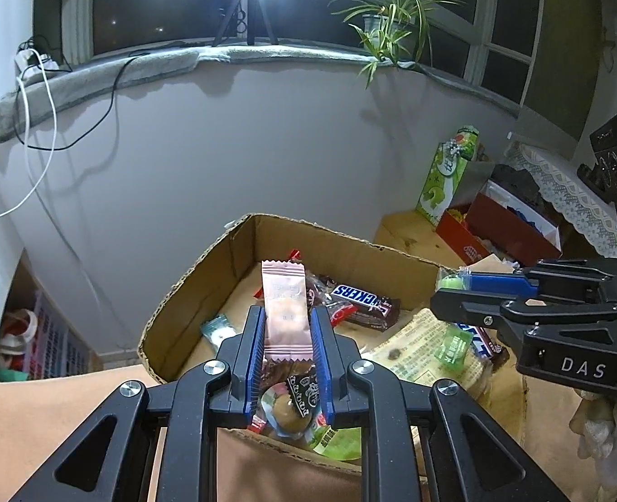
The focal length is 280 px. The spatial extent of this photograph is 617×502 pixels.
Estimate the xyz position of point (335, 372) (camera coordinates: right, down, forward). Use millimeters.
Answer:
(9, 37, 80)

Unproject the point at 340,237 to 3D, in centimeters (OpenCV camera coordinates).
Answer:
(2.7, -1.1, 23.9)

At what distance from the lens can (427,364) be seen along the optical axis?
17.5cm

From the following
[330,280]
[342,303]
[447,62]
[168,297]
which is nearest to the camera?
[168,297]

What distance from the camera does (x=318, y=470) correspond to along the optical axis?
15.0 cm

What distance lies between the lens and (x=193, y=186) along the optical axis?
1.648ft

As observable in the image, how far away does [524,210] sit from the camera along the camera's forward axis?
67.7cm

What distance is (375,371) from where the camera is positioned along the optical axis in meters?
0.08

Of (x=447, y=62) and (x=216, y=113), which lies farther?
(x=447, y=62)

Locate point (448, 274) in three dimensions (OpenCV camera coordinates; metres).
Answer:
(0.089, 0.015, 0.161)

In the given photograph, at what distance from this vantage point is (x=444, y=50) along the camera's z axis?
1.27 metres

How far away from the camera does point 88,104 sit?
11.86 inches

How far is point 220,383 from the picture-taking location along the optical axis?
2.90 inches

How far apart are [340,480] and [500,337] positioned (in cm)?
14.3

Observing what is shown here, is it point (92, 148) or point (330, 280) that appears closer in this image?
point (330, 280)

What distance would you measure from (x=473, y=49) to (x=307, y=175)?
1845 mm

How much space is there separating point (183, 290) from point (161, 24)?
1.19 meters

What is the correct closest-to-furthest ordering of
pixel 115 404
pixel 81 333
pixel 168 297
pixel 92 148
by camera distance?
pixel 115 404 → pixel 168 297 → pixel 92 148 → pixel 81 333

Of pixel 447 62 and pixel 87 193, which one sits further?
pixel 447 62

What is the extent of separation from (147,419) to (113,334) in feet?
2.77

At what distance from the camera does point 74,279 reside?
49.2 centimetres

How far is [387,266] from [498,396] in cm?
15.2

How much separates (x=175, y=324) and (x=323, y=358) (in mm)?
134
